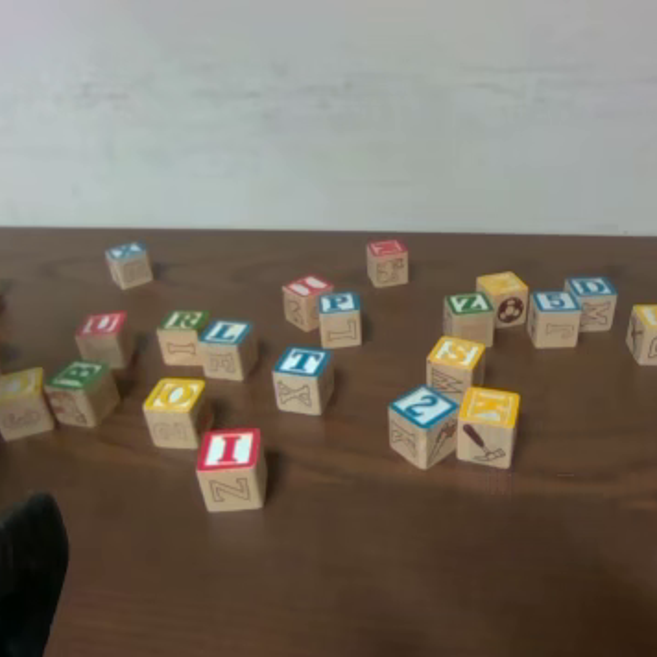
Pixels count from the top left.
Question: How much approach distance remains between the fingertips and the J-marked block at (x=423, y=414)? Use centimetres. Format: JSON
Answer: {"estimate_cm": 20.3}

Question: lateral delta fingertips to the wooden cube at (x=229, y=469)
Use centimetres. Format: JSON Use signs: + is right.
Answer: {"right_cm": -6.6}

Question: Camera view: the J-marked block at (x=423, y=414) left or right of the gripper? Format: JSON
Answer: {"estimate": "right"}

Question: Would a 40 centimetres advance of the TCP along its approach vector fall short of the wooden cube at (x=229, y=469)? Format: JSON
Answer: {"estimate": false}

